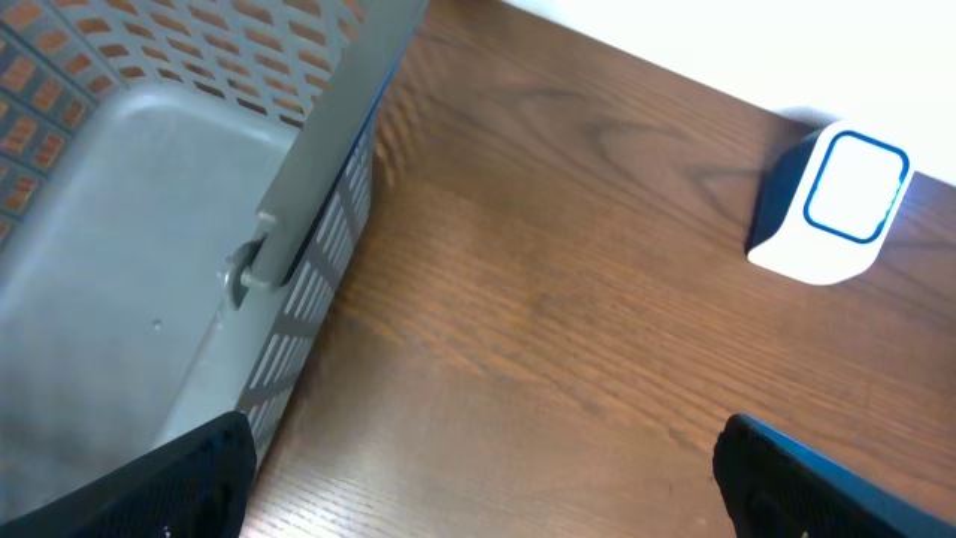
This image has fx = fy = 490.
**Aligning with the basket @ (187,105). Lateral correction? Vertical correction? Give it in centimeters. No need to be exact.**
left by 25 centimetres, then up by 2 centimetres

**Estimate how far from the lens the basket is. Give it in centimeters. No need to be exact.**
41 centimetres

